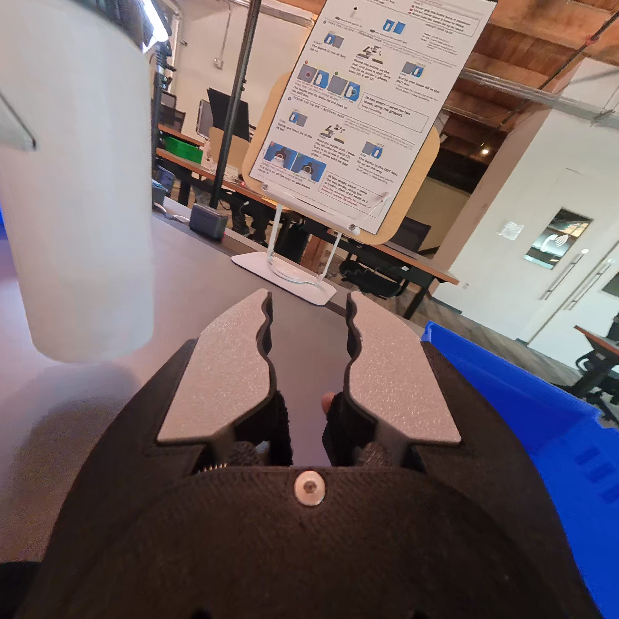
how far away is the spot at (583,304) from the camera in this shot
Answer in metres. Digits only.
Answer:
3.85
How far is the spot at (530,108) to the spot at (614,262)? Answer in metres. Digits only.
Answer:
2.66
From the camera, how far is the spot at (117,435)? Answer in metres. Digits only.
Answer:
0.06
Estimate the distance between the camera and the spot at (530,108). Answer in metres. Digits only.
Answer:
4.06
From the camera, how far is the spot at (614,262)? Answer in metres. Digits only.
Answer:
3.61
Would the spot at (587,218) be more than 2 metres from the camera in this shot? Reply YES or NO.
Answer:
YES
